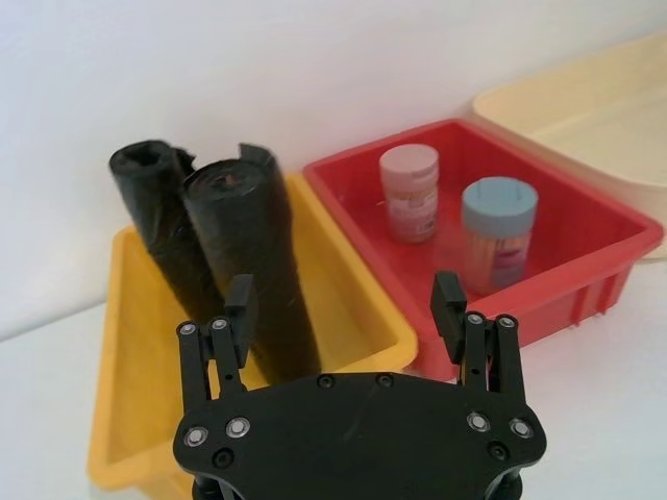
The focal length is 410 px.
does the camera sit more than 700 millimeters from point column 201, row 94
no
Please verify whether the lens is less than 600 millimeters from point column 469, row 197.
yes
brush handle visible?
no
